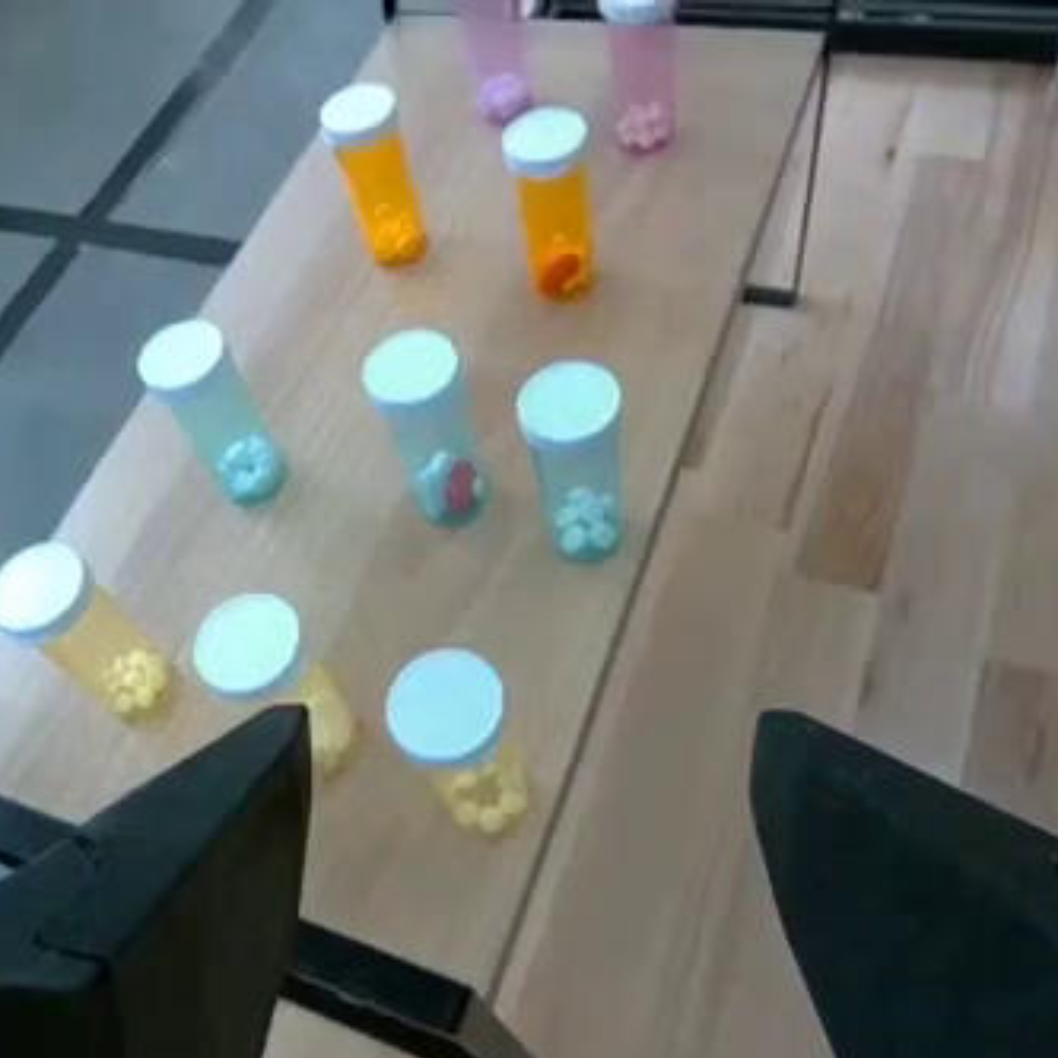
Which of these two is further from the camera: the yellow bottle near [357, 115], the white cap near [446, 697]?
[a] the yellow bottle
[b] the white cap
a
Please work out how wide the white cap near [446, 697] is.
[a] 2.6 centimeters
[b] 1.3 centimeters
a
